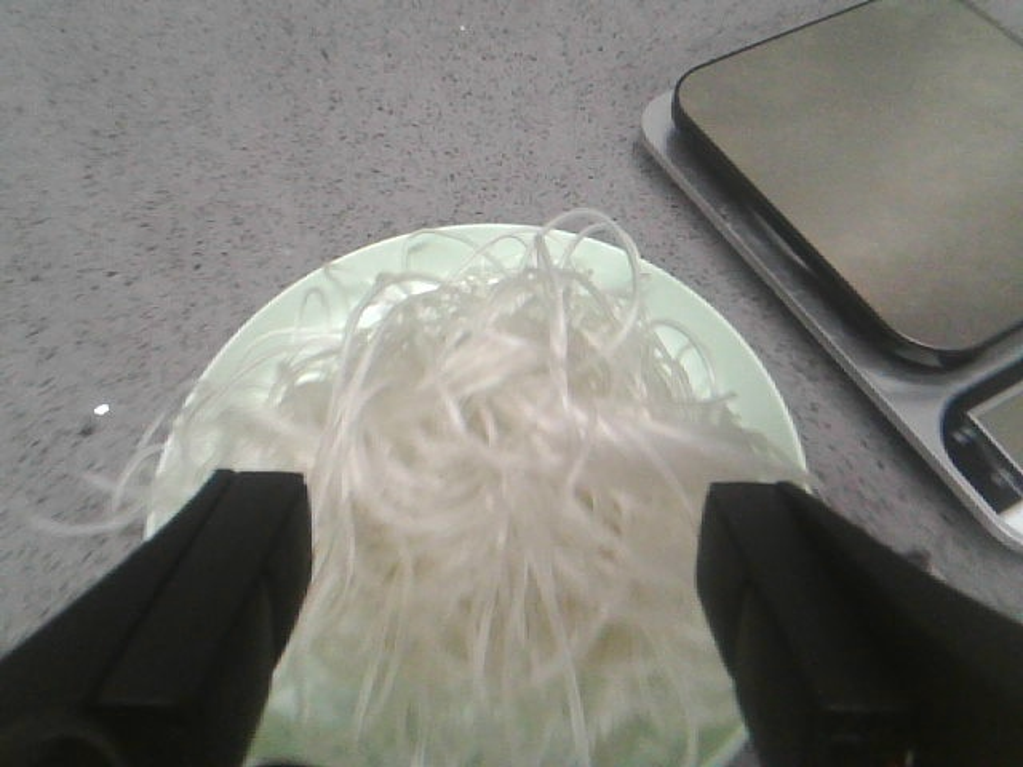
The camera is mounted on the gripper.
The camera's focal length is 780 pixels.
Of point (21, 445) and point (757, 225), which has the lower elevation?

Point (21, 445)

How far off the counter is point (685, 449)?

4.4 cm

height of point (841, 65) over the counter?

3.6 cm

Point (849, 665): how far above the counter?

14.2 cm

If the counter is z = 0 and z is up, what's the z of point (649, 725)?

2.0 cm

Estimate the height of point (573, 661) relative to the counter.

3.1 cm

